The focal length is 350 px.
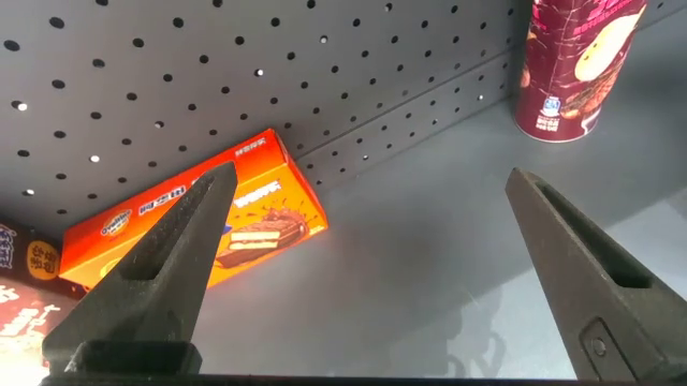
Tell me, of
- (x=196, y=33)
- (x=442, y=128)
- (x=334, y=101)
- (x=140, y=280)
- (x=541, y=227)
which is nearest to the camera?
(x=140, y=280)

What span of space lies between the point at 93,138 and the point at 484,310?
28.6 centimetres

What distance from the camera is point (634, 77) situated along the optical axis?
341 mm

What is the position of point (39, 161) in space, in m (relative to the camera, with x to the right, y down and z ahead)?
(-0.188, -0.024, 0.218)

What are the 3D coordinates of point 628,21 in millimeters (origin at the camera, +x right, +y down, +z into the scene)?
(184, -115, 229)

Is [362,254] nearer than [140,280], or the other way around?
[140,280]

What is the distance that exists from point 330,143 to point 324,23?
0.333 feet

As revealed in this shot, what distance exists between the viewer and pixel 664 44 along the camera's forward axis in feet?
1.174

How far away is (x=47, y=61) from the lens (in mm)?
185

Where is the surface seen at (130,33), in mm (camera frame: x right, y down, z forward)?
(-117, -90, 192)

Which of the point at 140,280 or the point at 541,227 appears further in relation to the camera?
the point at 541,227

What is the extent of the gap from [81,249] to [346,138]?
215 mm

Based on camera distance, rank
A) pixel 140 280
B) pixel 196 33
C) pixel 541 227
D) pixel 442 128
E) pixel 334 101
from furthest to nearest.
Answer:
pixel 442 128 → pixel 334 101 → pixel 196 33 → pixel 541 227 → pixel 140 280

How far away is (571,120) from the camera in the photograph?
0.290 metres

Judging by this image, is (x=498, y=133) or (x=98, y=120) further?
(x=498, y=133)

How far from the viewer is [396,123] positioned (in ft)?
1.055

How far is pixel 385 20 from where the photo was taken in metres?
0.249

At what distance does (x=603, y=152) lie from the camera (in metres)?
0.302

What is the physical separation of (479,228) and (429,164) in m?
0.080

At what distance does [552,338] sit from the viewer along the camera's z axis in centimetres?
23.4

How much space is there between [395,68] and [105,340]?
26.5cm

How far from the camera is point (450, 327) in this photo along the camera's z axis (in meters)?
0.252

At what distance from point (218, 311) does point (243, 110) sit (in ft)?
0.558
